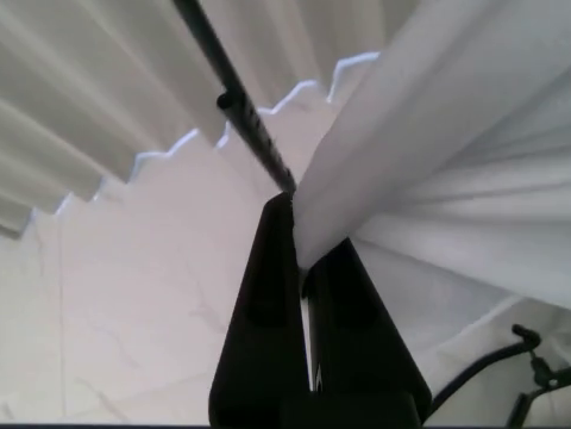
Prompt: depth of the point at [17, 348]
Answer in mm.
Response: 1252

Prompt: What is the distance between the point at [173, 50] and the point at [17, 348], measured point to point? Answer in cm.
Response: 111.5

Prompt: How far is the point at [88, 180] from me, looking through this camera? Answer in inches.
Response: 53.2

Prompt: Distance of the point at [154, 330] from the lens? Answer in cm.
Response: 115.5

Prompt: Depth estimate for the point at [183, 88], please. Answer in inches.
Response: 45.0

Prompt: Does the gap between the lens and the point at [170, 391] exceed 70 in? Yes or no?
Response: no

